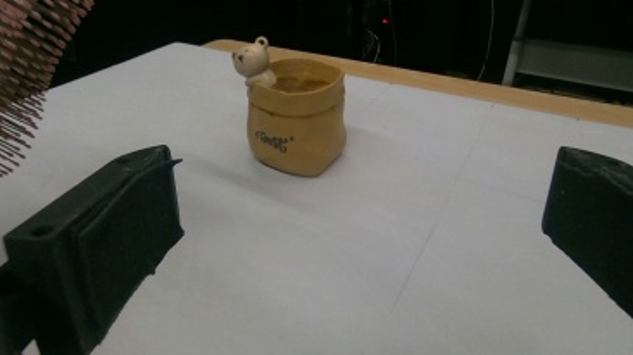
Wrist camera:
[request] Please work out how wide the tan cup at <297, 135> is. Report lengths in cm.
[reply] Width-wise, the tan cup at <297, 135> comes in at 7.5 cm.
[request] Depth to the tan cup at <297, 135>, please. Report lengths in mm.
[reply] From the viewpoint of this photo, the tan cup at <297, 135> is 286 mm away.
